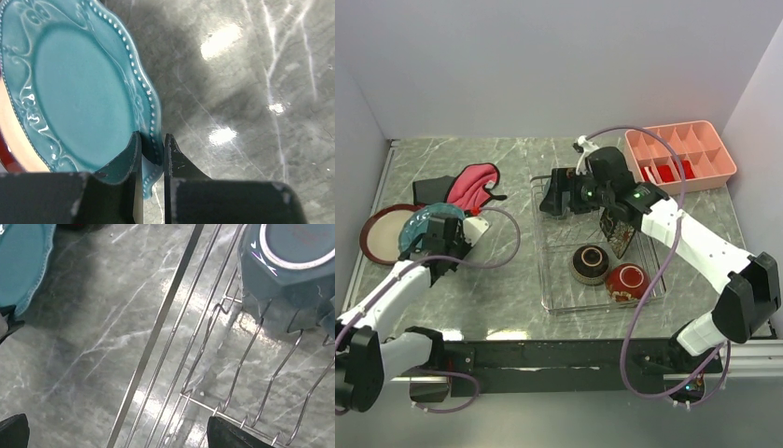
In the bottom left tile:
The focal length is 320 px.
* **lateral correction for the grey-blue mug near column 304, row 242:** right
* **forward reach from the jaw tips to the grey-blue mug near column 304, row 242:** 9 centimeters
